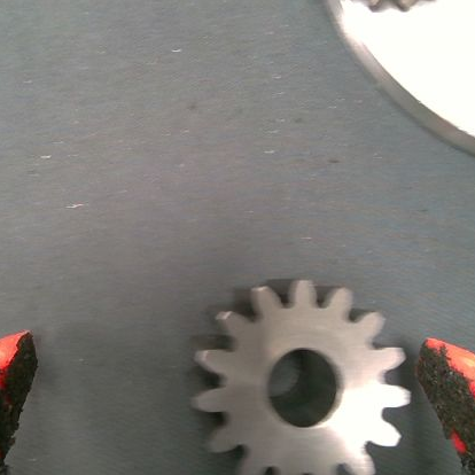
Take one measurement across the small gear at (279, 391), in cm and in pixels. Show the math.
Real size ≈ 4.0 cm
Edge pixels: (196, 396), (389, 385)
Apparent size = √((389 − 196)² + (396 − 385)²) = 193 px
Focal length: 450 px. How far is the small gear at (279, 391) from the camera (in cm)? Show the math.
Depth = focal length × real size / apparent size = 450 × 4.0 / 193 = 9.3 cm
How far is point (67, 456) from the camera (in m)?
0.107
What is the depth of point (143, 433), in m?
0.109
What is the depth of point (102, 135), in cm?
11.4
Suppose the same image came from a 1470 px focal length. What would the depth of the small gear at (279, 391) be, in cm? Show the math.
Depth = focal length × real size / apparent size = 1470 × 4.0 / 193 = 30.5 cm
